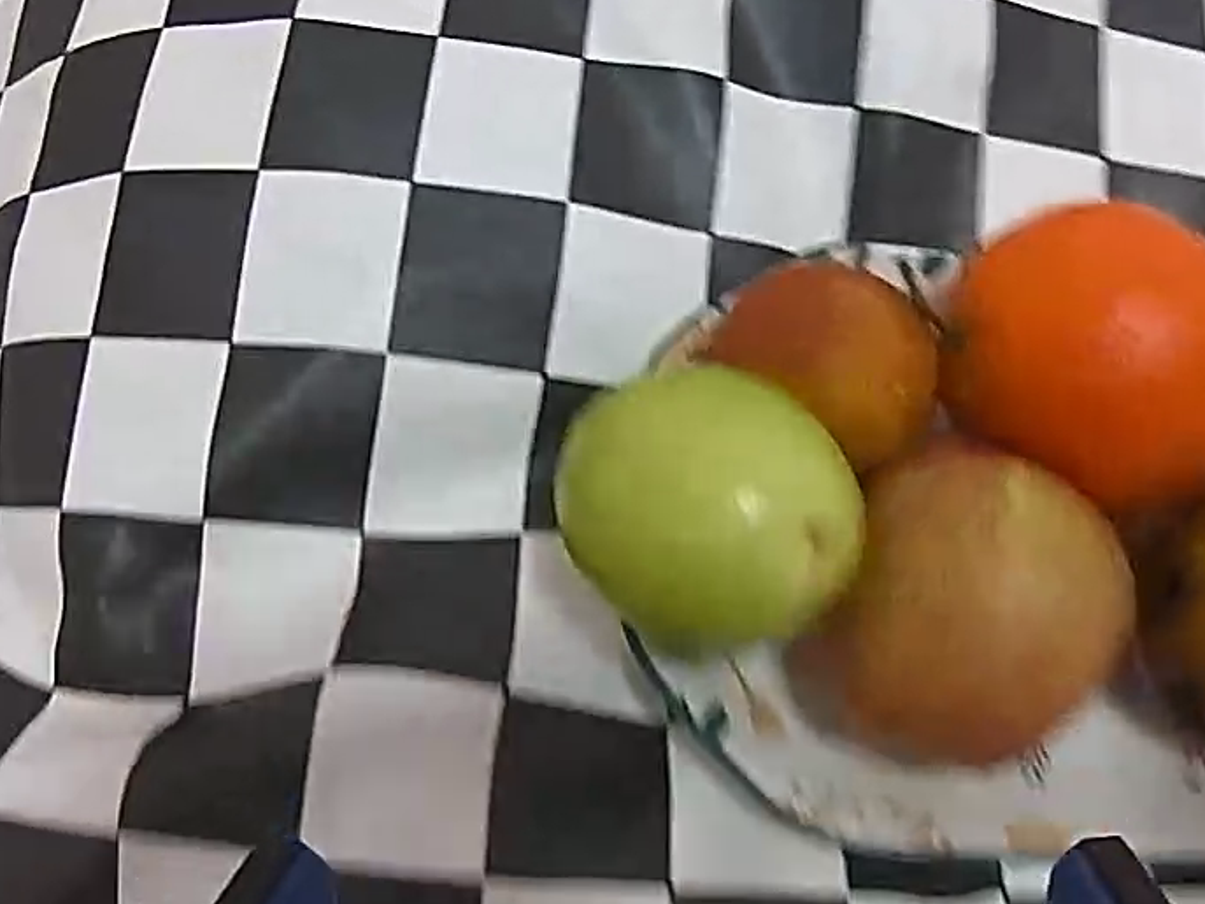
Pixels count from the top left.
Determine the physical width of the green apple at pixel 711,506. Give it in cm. 5.8cm.
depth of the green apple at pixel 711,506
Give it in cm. 19.4cm.
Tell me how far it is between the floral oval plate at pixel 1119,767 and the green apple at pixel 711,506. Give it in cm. 12.6cm.
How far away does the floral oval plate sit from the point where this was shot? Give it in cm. 24.1cm.
